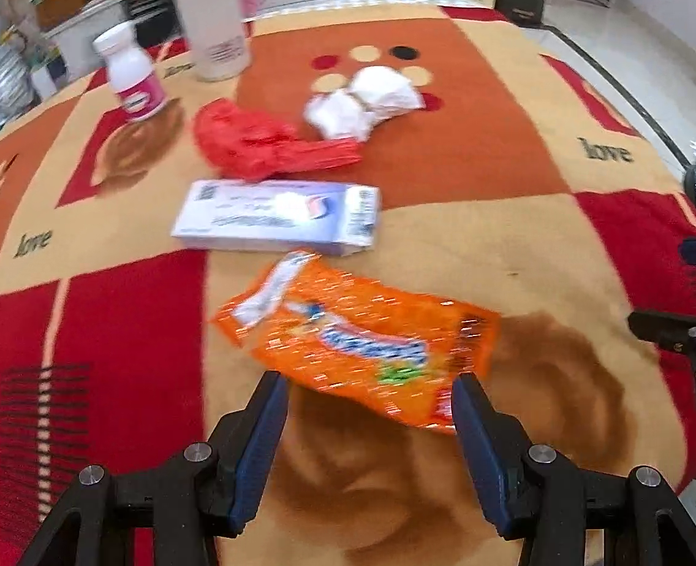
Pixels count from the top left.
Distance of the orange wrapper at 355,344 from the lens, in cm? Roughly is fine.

About 18 centimetres.

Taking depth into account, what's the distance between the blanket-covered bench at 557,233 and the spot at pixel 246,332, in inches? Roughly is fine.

About 8 inches.

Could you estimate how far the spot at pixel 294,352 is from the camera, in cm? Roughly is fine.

About 18 centimetres.

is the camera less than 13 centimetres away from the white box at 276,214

No.

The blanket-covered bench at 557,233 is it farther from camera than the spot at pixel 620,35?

No.

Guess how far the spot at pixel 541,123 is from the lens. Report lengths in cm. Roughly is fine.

About 28 centimetres.

